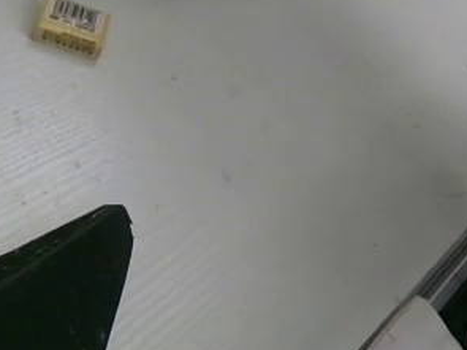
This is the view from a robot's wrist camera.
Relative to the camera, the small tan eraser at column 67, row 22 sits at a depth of 11.7 in.
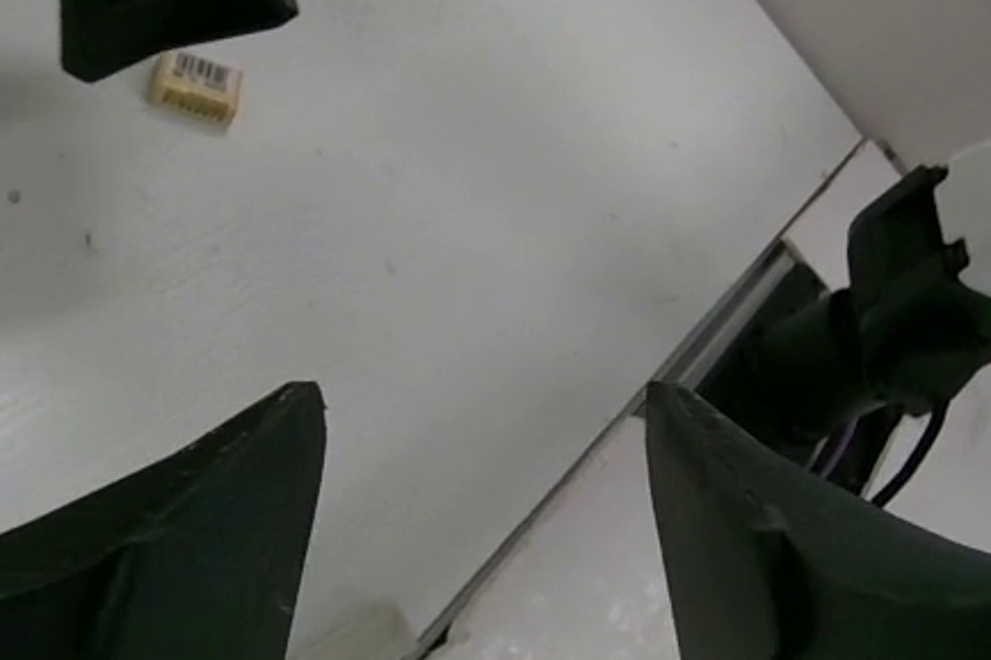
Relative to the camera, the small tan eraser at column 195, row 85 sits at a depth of 13.7 in.
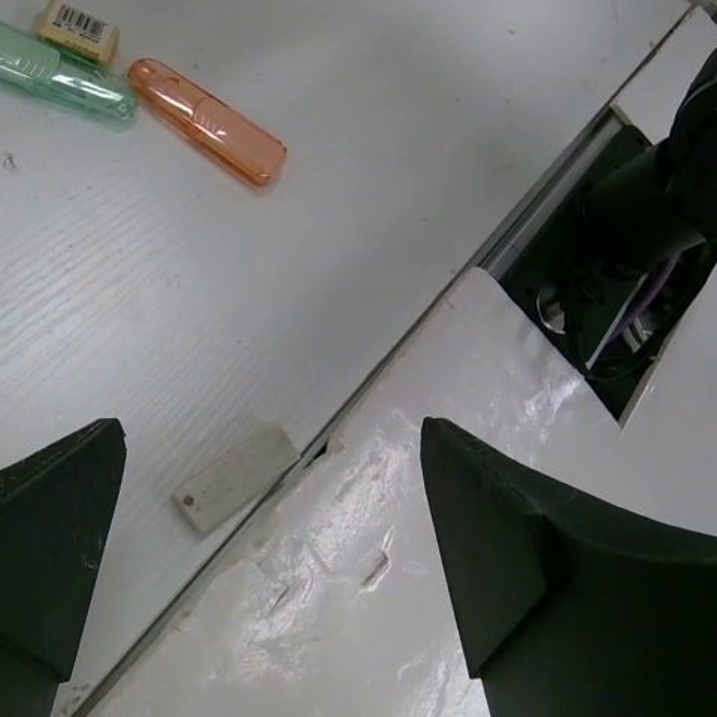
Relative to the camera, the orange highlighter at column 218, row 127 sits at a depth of 11.1 in.
